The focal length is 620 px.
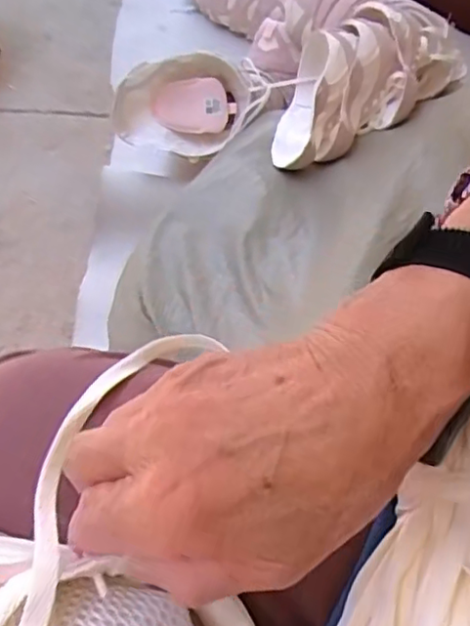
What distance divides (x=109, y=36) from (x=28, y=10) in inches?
10.49

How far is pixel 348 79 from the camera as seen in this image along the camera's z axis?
761 mm

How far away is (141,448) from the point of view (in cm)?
19.7

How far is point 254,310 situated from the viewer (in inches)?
24.89

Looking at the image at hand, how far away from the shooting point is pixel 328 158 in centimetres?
79.4

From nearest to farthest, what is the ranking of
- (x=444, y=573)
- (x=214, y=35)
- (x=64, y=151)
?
1. (x=444, y=573)
2. (x=64, y=151)
3. (x=214, y=35)

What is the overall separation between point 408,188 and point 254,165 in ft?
0.73

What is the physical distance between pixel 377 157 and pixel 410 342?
59.5cm

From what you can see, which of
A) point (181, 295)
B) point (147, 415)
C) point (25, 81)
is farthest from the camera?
point (25, 81)

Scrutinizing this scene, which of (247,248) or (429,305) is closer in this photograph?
(429,305)

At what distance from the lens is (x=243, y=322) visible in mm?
628

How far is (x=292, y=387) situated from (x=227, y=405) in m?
0.02

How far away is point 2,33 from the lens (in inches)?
55.37

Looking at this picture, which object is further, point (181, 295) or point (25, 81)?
point (25, 81)

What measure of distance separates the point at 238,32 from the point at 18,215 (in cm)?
72.9

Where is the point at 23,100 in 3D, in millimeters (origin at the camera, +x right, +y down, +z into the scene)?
(-430, -434, 1246)

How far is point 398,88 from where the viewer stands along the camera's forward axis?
31.17 inches

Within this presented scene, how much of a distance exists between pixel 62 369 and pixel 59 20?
1.46m

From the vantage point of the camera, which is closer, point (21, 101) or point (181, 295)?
point (181, 295)

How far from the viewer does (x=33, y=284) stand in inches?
37.36

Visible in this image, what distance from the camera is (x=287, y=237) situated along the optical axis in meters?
0.69

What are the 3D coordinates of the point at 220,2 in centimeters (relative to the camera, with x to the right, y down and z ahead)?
(-3.5, -72.7, 139.4)

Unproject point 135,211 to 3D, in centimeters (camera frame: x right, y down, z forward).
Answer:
(-15.4, -15.8, 95.4)
